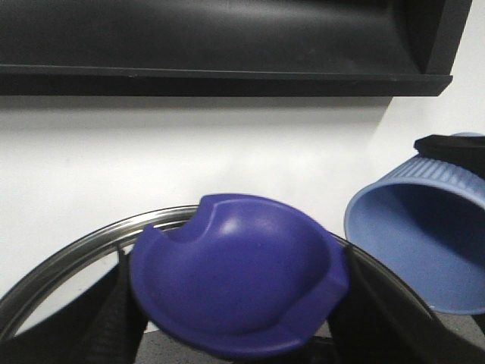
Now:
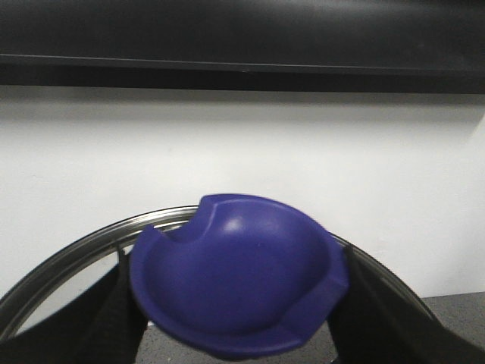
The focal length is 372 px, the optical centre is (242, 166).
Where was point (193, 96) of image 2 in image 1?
[89, 103]
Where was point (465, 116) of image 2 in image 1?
[365, 117]
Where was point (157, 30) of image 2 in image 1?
[35, 34]
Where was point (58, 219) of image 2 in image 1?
out of view
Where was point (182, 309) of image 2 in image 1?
on the gripper
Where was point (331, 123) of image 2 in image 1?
[239, 127]
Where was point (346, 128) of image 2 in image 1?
[254, 132]
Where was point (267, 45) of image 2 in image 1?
[158, 49]
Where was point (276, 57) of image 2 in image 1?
[168, 61]
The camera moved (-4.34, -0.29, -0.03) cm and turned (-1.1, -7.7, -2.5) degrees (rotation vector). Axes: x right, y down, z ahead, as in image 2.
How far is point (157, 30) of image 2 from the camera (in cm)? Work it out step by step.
In image 1: (35, 34)
Lens distortion: small
Corrected for the turn = (35, 34) rotated by (1.1, 7.7, 2.5) degrees = (101, 27)
Disparity in x = 101 - 157 = -56 px
Pixels from centre = 101 - 242 = -141 px
Depth = (focal length × move right - pixels from centre × move ahead) / disparity = (372 × (-4.34) - (-141) × (-0.03)) / (-56) = (-1614.48 - 4.23) / (-56) = -1618.71 / (-56) = 28.9 cm
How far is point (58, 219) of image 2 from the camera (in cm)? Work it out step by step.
In image 1: out of view, so can't triangulate
Depth ≈ 38.4 cm
